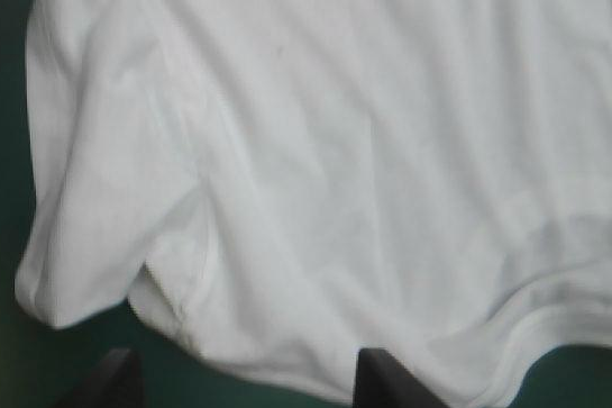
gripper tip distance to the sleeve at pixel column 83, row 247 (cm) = 16.0
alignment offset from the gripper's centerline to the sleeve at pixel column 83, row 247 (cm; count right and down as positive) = -7.6, 2.2
